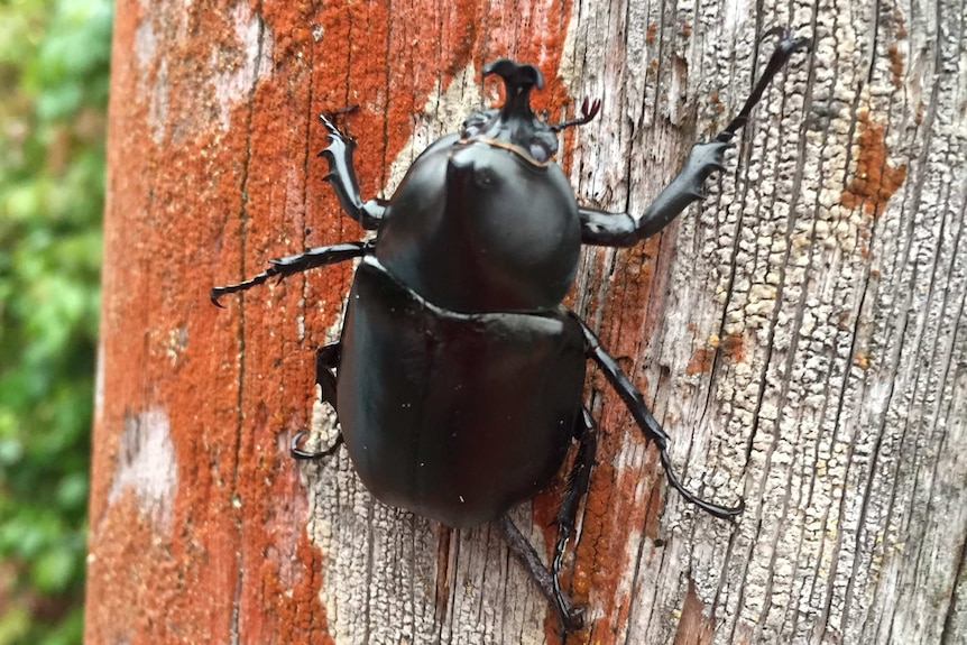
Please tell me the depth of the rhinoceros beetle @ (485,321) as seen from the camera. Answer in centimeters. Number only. 10.2
